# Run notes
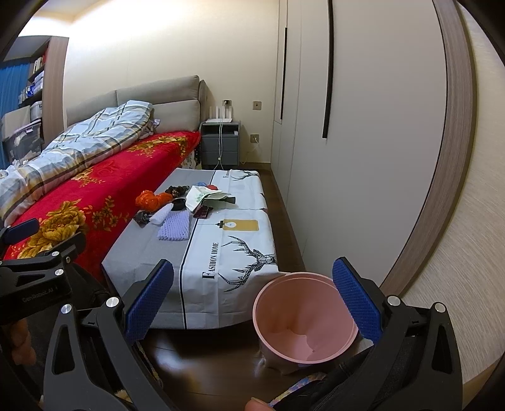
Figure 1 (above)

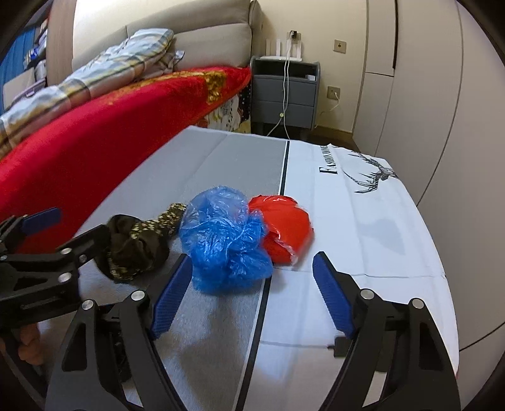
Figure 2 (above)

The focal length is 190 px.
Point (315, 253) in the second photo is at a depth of 0.171 m.
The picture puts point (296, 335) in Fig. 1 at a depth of 0.535 m.
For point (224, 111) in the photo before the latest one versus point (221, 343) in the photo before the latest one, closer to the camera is point (221, 343) in the photo before the latest one.
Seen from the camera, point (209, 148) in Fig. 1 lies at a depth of 1.553 m.
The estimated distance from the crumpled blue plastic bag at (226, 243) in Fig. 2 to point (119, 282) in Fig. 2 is 0.114 m.
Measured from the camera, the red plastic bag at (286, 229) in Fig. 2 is 0.160 m away.
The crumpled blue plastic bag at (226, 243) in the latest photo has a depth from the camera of 0.127 m.
